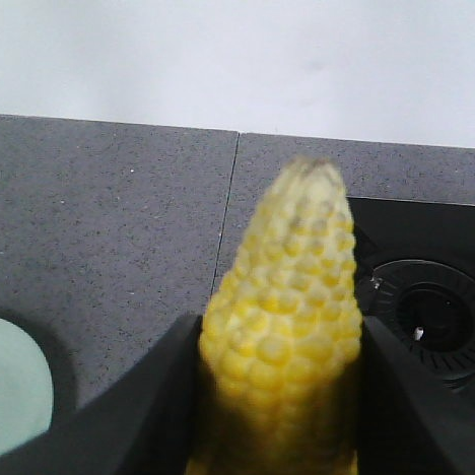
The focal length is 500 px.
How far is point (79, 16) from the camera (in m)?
0.549
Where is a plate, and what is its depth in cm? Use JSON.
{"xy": [3, 380], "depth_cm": 42.7}
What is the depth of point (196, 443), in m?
0.082
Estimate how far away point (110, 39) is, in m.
0.567
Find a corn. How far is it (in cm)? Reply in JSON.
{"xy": [278, 340], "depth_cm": 9.4}
